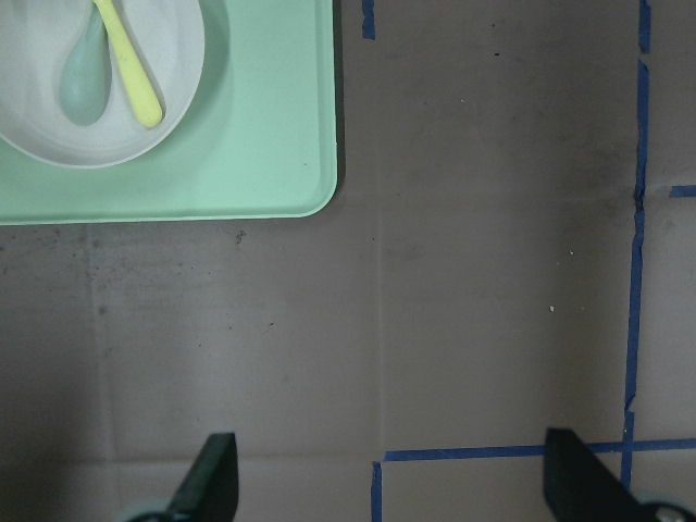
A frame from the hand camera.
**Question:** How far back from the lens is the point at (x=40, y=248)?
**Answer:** I'd estimate 44.0cm.

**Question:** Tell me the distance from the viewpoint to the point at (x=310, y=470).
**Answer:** Looks like 46.9cm.

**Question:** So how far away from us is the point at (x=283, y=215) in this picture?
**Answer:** It's 43.3cm away.

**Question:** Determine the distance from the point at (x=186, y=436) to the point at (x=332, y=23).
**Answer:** Around 38.4cm, point to point.

